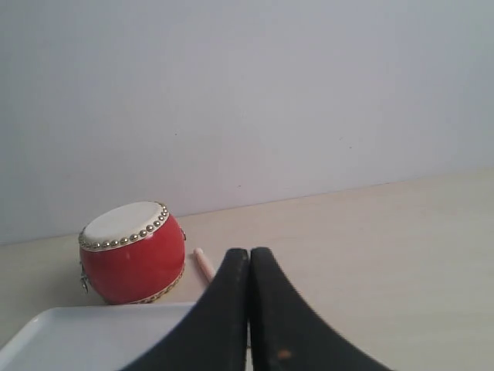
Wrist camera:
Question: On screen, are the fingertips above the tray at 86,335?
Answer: Yes.

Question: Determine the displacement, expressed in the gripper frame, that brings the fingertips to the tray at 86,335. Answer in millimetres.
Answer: Move the gripper 197 mm to the left, 286 mm down and 278 mm forward.

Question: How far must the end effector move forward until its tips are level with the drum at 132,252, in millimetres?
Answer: The drum at 132,252: 327 mm.

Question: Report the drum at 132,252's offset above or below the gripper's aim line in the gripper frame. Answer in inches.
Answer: The TCP, moving up or down in the end effector's frame to center on the drum at 132,252, needs to go 8 in down.

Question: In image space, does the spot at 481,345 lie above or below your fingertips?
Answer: In the picture, the spot at 481,345 is below the fingertips.

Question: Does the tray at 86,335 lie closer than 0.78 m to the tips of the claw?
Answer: Yes

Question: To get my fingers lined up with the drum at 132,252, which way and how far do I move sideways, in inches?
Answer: It comes to 6 in to the left.

